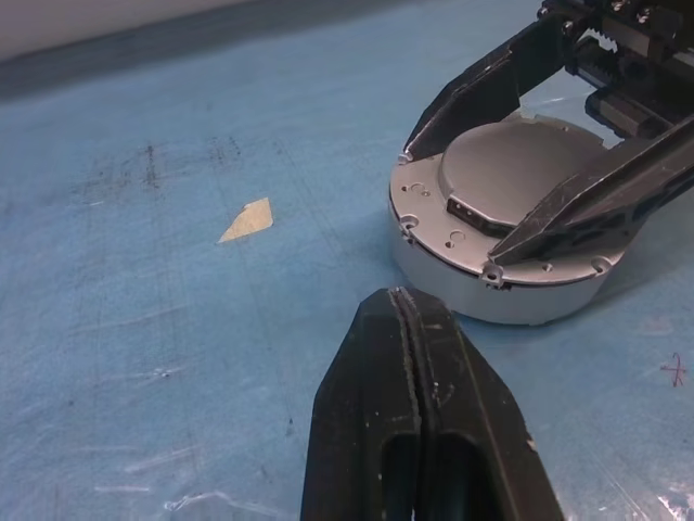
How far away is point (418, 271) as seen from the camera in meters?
0.164

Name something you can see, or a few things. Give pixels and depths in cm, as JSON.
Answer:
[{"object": "round silver lidded motor housing", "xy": [504, 217], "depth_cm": 14.6}]

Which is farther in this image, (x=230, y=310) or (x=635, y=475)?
(x=230, y=310)

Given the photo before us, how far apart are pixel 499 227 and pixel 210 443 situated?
0.119 m

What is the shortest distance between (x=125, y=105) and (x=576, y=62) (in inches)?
12.68

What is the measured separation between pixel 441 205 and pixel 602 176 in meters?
0.055

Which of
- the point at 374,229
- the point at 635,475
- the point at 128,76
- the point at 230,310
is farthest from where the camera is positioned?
the point at 128,76

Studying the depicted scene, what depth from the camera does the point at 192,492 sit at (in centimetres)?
12.8

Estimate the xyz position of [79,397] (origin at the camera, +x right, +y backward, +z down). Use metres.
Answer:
(-0.097, -0.154, 0.049)

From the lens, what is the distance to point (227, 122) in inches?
11.64

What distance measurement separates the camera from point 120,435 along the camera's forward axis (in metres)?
0.142

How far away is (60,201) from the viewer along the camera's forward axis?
0.251 m

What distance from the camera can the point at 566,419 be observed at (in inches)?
5.00

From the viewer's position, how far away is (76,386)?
0.518ft

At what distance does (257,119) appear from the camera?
29.3cm

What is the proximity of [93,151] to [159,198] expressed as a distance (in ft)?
0.312

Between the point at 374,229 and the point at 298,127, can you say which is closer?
the point at 374,229

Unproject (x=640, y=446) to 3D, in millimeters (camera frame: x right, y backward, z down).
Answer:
(82, -119, 51)
